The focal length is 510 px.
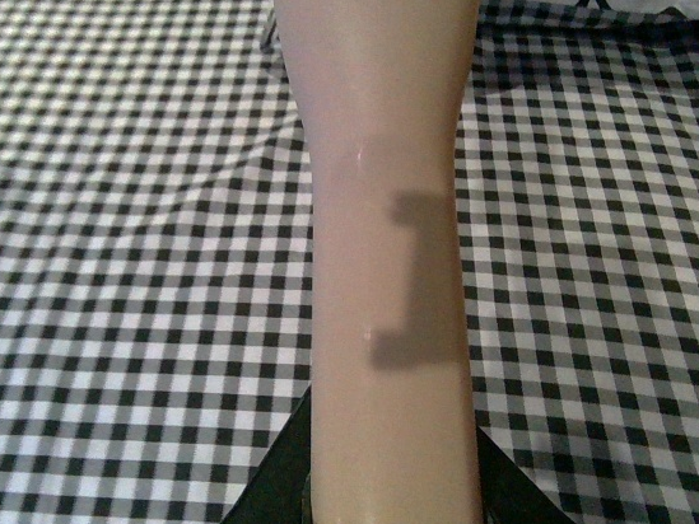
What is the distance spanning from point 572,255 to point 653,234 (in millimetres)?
59

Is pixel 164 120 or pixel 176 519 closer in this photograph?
pixel 176 519

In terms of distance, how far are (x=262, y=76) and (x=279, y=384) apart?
0.929 feet

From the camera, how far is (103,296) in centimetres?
33.7

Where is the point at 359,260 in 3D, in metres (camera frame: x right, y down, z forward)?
(0.001, 0.000, 0.076)

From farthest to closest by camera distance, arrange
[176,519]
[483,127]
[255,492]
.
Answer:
1. [483,127]
2. [176,519]
3. [255,492]

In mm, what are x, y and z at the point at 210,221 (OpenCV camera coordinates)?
(-101, -29, 367)

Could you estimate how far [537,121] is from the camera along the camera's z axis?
1.350 ft

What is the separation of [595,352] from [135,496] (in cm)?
28.1

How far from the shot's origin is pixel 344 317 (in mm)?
74

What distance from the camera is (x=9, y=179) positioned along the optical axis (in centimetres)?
39.4

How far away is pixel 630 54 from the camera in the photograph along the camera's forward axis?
1.474ft

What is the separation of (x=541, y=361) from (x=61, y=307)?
313mm

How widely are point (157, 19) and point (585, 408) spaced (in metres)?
0.507

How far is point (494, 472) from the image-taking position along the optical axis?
2.94 inches

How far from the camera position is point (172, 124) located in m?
0.426

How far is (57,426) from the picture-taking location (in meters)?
0.290

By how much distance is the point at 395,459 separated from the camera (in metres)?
0.066

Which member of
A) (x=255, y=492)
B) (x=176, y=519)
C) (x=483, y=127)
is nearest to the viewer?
(x=255, y=492)

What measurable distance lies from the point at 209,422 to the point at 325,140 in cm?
24.7

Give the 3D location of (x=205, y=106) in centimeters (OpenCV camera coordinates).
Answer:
(-12.4, -13.4, 43.6)

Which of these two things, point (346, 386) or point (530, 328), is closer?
point (346, 386)

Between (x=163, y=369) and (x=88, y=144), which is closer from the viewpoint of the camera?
(x=163, y=369)
